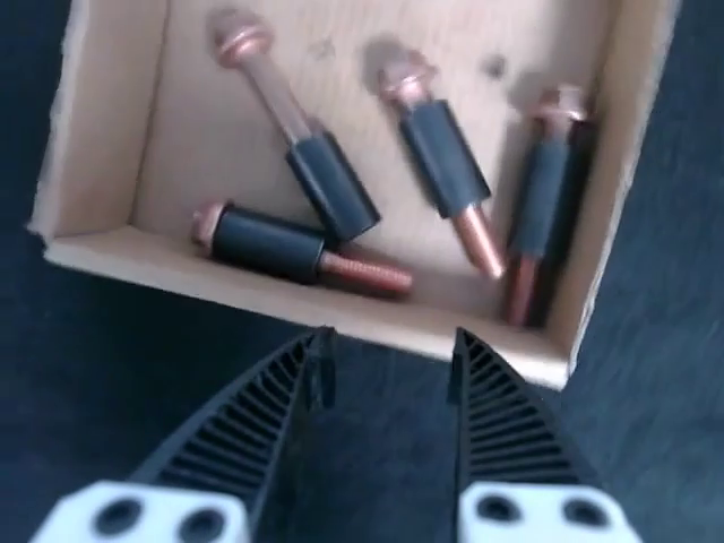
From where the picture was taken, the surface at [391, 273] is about 18.2 cm away.
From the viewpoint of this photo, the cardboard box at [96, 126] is 16.2 cm away.
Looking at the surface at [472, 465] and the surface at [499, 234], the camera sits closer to the surface at [472, 465].
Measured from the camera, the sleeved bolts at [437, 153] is 17.4 cm away.
